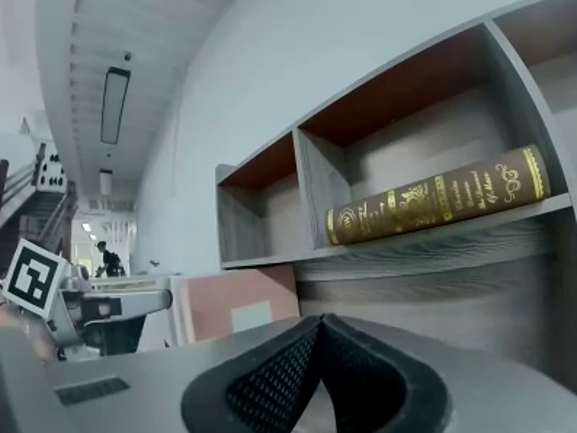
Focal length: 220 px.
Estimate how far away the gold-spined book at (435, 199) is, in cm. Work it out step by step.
Physical size ≈ 4.3 cm
Endpoints: (430, 177), (442, 224)
Size in the image = sqrt((442 - 430)^2 + (224 - 177)^2) = 49 px
Distance from the camera = focal length * physical size / size in the image = 220 * 4.3 / 49 = 19.3 cm
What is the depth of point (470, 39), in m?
0.192
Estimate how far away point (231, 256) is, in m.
0.521
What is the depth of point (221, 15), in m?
1.236
